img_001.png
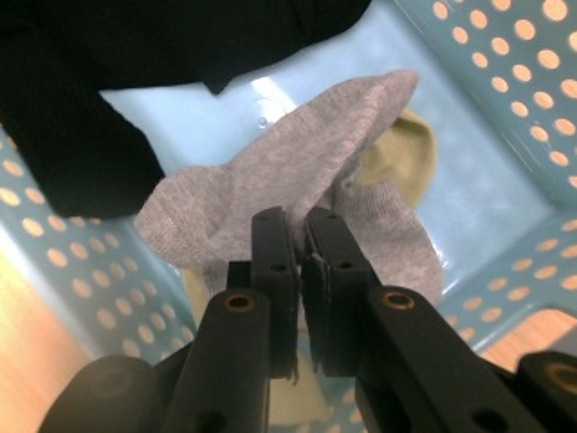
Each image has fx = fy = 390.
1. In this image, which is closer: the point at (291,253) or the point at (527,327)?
Looking at the point at (291,253) and the point at (527,327), the camera sits closer to the point at (291,253).
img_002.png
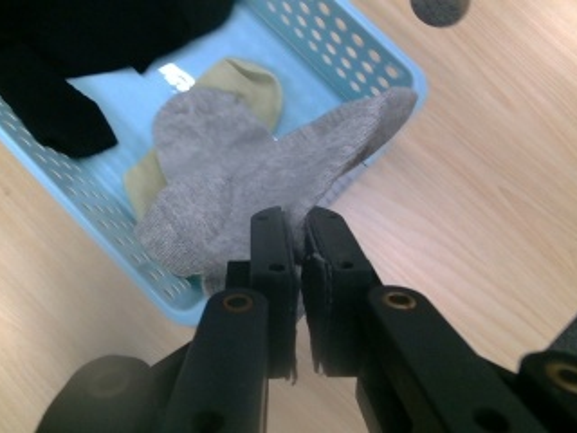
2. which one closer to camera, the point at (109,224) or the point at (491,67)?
Of the point at (109,224) and the point at (491,67), the shallower in depth is the point at (109,224).
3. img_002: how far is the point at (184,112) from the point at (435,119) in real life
The straight-line distance between the point at (435,119) and the point at (184,112) is 20.0 cm.
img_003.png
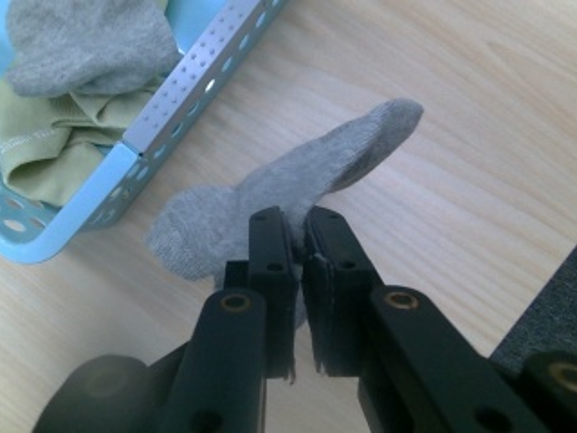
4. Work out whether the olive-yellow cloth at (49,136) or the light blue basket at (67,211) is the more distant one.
Of the olive-yellow cloth at (49,136) and the light blue basket at (67,211), the camera is farther from the olive-yellow cloth.
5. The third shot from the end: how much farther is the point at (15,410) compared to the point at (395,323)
The depth of the point at (15,410) minus the depth of the point at (395,323) comes out to 14.9 cm.
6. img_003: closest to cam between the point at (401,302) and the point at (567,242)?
Of the point at (401,302) and the point at (567,242), the camera is closer to the point at (401,302).
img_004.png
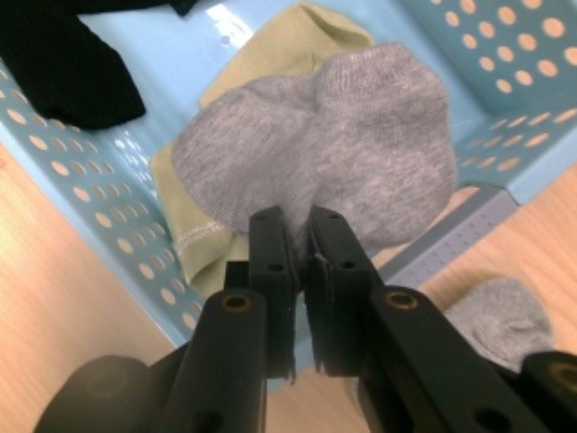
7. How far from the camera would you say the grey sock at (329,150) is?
The range from the camera to the grey sock at (329,150) is 11.2 cm.
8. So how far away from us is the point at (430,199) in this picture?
The image puts the point at (430,199) at a depth of 11.4 cm.
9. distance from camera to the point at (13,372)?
The distance between the camera and the point at (13,372) comes out to 24.9 cm.
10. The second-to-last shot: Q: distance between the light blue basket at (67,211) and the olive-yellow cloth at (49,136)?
The straight-line distance between the light blue basket at (67,211) and the olive-yellow cloth at (49,136) is 8.1 cm.
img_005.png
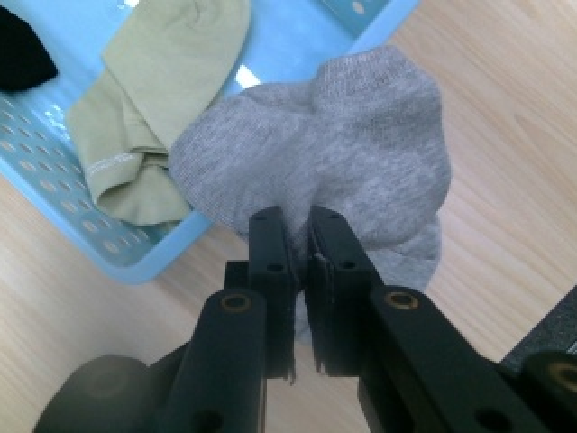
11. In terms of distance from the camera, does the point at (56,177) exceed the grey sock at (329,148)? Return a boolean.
true
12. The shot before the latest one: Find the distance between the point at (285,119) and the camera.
In camera coordinates, the point at (285,119) has a depth of 12.6 cm.
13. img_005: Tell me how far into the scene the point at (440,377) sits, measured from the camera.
The scene depth at the point at (440,377) is 5.3 cm.
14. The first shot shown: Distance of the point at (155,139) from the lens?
The point at (155,139) appears at a camera distance of 21.0 cm.
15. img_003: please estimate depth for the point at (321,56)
Measured from the camera, the point at (321,56) is 23.4 cm away.
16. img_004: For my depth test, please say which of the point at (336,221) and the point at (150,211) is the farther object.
Between the point at (336,221) and the point at (150,211), the more distant from the lens is the point at (150,211).
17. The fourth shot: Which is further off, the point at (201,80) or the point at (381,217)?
Of the point at (201,80) and the point at (381,217), the one sitting further away is the point at (201,80).
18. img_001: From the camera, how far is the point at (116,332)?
In camera coordinates, the point at (116,332) has a depth of 14.5 cm.
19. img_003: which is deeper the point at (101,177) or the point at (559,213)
Comparing the point at (559,213) and the point at (101,177), the more distant object is the point at (559,213).
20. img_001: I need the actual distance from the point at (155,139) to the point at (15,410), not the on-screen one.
distance from the point at (155,139) to the point at (15,410) is roughly 17.7 cm
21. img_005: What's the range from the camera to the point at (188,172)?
The distance between the camera and the point at (188,172) comes out to 13.8 cm.
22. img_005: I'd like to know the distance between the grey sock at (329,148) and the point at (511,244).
The point at (511,244) lies at a distance from the grey sock at (329,148) of about 22.3 cm.
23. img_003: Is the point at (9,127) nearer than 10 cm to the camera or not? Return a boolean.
false
